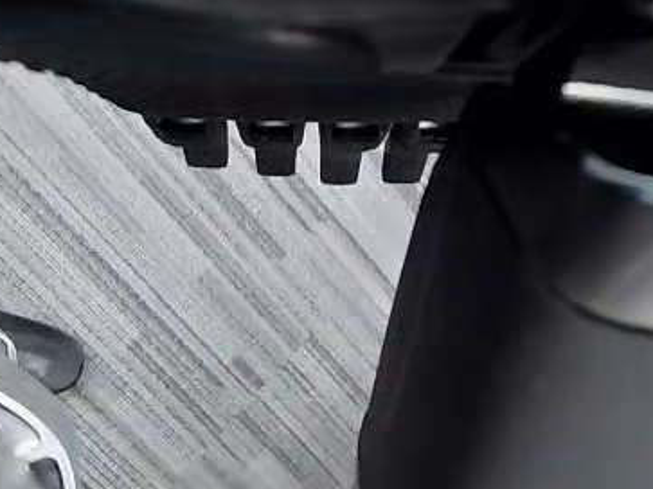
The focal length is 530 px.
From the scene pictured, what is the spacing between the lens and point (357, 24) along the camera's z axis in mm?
47

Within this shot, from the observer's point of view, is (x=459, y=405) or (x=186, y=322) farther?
(x=186, y=322)

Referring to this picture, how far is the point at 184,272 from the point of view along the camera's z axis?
1.963 feet

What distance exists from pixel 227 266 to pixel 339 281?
5.79 inches

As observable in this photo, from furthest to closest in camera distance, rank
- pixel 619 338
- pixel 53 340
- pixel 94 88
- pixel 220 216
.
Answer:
pixel 220 216 > pixel 53 340 > pixel 94 88 > pixel 619 338

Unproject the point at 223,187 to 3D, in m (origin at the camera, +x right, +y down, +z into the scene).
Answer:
(-0.123, -0.067, 0.630)

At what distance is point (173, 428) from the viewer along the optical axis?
22.68 inches

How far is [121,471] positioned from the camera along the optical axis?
0.55 metres

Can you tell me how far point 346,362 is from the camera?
2.216ft

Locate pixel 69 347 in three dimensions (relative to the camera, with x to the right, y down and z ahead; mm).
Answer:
(-256, 103, 528)

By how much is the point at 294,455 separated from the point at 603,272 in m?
0.64

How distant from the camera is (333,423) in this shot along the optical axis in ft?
2.16

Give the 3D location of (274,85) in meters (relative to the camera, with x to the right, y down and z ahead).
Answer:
(-0.006, -0.019, 0.062)

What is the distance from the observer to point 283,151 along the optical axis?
0.439 feet

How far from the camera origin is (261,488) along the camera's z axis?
611 millimetres

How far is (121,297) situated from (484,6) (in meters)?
0.58

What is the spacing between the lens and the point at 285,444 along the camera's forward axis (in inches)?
24.71

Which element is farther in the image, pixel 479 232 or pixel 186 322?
pixel 186 322

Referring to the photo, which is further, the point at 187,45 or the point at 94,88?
the point at 94,88

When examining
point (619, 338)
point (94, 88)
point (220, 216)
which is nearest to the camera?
point (619, 338)

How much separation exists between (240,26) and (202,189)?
0.59m

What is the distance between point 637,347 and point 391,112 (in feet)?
0.14
